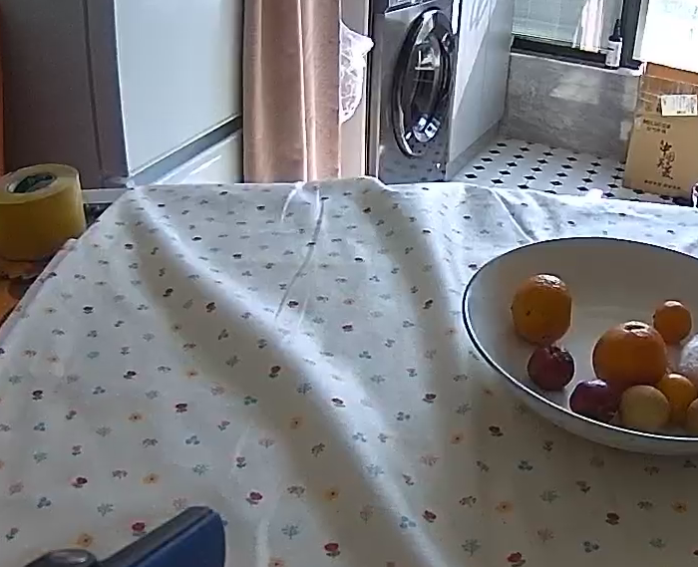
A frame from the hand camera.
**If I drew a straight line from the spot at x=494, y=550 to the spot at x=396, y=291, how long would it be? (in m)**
Around 0.224 m, point to point.

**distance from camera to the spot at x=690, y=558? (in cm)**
29.4 cm, roughly.

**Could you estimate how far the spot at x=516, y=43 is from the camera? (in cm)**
About 287.9 cm.

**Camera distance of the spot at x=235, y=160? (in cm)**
135.9 cm from the camera.

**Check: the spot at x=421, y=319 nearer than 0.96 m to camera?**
yep

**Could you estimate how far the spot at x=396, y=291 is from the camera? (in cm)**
Looks like 49.8 cm.

